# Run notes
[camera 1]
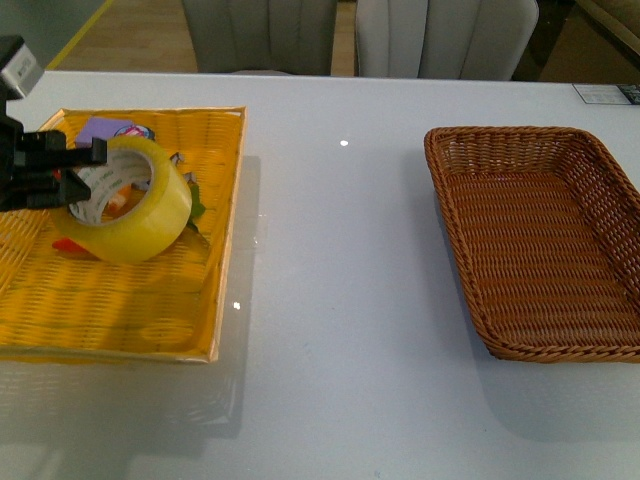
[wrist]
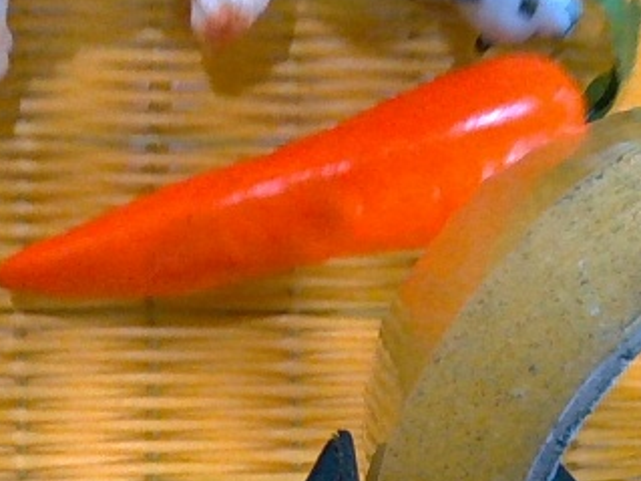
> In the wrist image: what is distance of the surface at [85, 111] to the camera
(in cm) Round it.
21 centimeters from the camera.
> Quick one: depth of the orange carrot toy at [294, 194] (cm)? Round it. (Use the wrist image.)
Somewhere near 18 centimeters.
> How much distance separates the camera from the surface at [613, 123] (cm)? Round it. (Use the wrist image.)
It's about 9 centimeters away.
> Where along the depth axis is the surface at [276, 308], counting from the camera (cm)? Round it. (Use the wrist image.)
Looks like 21 centimeters.
